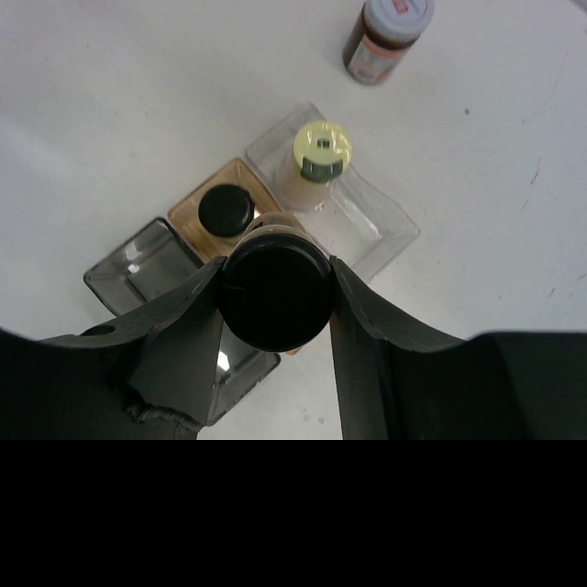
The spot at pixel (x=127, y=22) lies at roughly 36.3 centimetres from the camera.
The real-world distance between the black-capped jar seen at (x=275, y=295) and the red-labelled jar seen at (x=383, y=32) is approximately 28.5 centimetres.
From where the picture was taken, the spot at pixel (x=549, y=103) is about 41.9 centimetres away.
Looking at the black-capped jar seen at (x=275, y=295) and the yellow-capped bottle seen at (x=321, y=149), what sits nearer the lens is the black-capped jar.
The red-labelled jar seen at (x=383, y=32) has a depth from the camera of 31.3 centimetres.
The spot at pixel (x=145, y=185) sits 35.2 centimetres from the camera.
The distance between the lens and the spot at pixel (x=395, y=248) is 37.9 centimetres.
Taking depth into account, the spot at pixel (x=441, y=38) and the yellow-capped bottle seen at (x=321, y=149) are 26.0 centimetres apart.
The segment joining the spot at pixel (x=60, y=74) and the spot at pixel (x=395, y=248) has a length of 38.1 centimetres.
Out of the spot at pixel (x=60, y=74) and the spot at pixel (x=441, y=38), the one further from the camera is the spot at pixel (x=441, y=38).
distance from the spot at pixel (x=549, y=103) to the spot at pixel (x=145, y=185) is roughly 46.5 centimetres
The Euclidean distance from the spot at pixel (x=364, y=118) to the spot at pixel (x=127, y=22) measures 26.4 centimetres.
